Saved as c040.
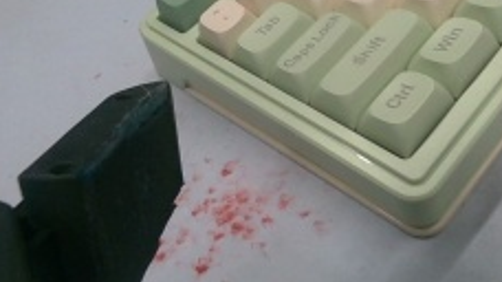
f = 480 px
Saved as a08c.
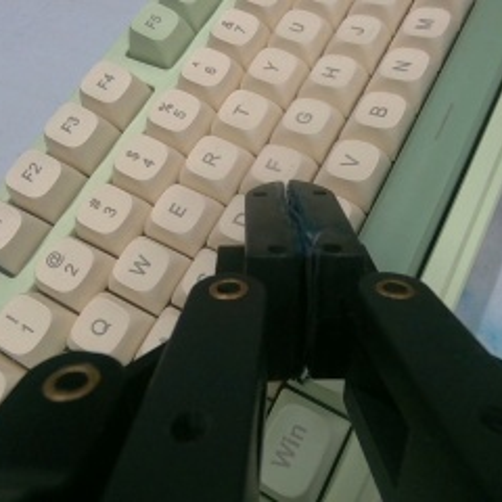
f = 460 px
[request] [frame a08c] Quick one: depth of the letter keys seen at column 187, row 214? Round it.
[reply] Close to 0.13 metres.
